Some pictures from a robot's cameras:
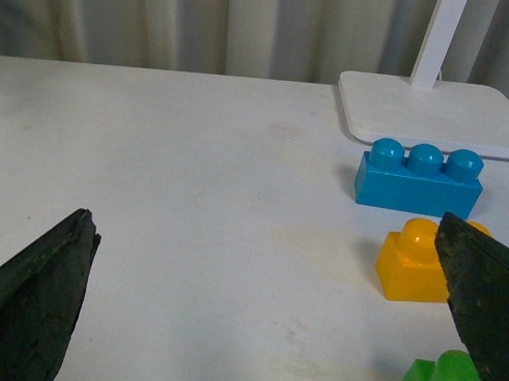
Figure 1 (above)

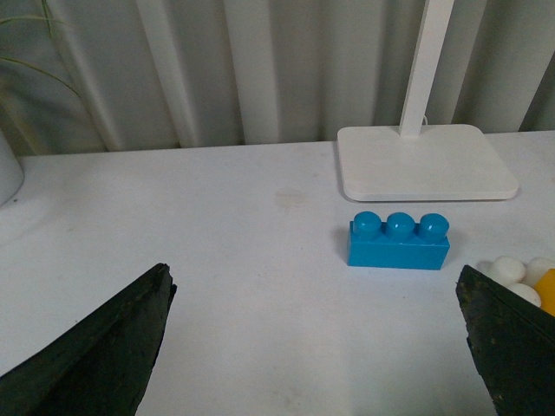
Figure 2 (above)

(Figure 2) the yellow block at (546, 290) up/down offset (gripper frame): Down 5.7 inches
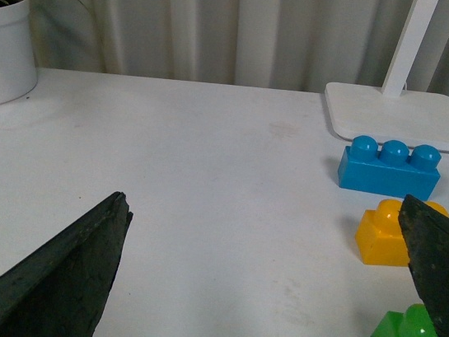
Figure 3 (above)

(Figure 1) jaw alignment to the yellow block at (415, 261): Right 4.7 inches and down 5.4 inches
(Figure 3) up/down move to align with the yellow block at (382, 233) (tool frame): Down 5.4 inches
